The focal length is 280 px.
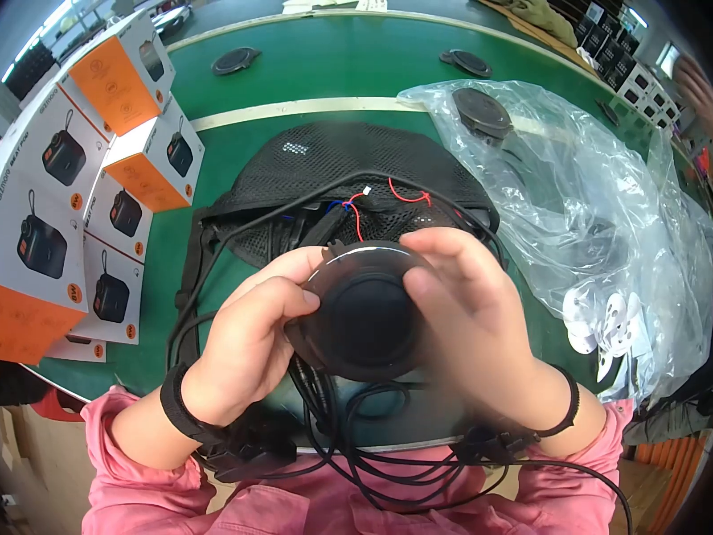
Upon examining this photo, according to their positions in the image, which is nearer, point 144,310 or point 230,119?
point 144,310

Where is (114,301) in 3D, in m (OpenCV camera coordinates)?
(-0.244, 0.033, 0.195)

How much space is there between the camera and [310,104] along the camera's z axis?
33.2 cm

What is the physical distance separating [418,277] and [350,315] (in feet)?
0.145

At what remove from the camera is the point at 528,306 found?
0.260 metres

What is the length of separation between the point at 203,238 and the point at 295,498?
0.271m

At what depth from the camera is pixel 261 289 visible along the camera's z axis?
0.129m

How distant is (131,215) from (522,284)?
0.451 metres

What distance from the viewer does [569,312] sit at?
0.253m

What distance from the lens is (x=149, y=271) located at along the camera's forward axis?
0.836 ft

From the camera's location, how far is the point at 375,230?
8.51 inches

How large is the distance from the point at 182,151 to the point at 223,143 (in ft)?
0.245

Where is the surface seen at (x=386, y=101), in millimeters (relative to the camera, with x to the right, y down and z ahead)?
(46, -236, 339)

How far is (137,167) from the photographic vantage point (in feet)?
0.631

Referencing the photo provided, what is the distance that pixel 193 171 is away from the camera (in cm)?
28.4

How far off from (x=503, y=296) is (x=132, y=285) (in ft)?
1.125

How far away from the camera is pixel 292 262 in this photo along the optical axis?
0.158 m

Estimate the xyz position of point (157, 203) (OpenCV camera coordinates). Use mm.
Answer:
(-233, -77, 255)

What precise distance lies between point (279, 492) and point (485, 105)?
514 millimetres
